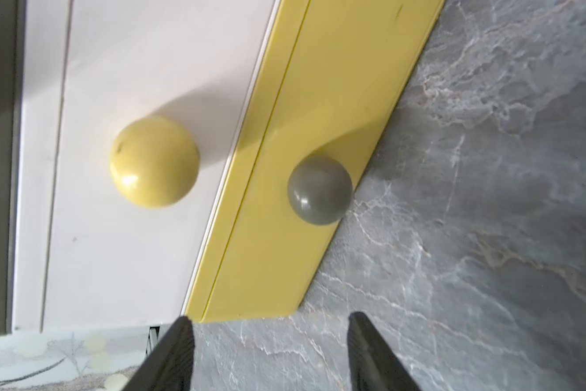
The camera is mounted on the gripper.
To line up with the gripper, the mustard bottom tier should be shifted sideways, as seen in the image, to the left.
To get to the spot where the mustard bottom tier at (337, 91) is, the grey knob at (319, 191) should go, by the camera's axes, 1cm right, 4cm up and 0cm forward.
